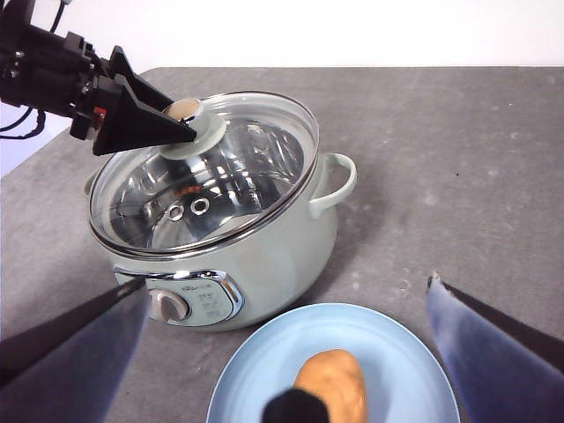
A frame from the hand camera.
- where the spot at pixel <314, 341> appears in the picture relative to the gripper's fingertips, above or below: below
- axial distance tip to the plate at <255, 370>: 7 inches
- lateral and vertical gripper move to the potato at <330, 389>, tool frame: 1 inch right, 6 inches down
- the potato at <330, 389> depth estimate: 12 inches
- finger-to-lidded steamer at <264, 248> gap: 8 inches
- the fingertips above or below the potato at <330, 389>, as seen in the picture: above
